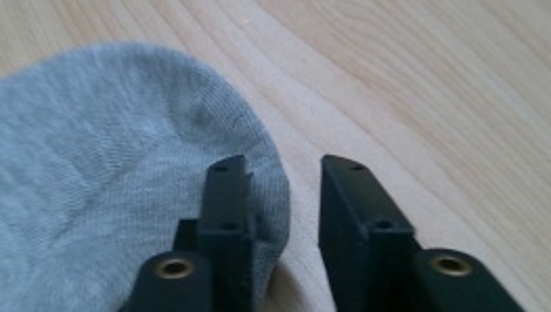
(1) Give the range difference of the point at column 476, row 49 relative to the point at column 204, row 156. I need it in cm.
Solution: 8.1 centimetres
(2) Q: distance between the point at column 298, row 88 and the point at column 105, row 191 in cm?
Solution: 7.9 centimetres
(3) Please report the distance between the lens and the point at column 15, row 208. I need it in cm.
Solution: 8.9 centimetres
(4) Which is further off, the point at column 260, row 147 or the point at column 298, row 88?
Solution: the point at column 298, row 88
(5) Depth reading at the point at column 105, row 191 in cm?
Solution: 9.4 centimetres
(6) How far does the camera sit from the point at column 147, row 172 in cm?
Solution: 9.5 centimetres
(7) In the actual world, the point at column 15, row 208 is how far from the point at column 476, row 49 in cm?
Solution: 16.7 centimetres
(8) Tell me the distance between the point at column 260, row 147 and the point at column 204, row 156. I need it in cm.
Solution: 1.3 centimetres
